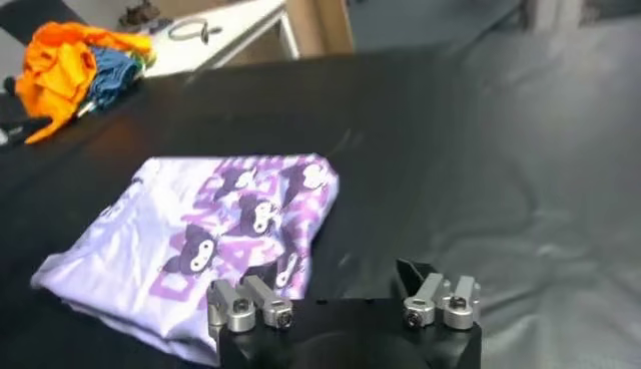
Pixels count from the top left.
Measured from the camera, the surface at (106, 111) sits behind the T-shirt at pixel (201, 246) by 47 centimetres.
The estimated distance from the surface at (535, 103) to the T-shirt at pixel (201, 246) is 35 centimetres.
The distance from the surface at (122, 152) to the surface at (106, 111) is 28 centimetres.
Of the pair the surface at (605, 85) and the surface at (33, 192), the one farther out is the surface at (33, 192).
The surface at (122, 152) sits 55 centimetres from the camera.
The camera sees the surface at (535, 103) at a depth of 33 centimetres.
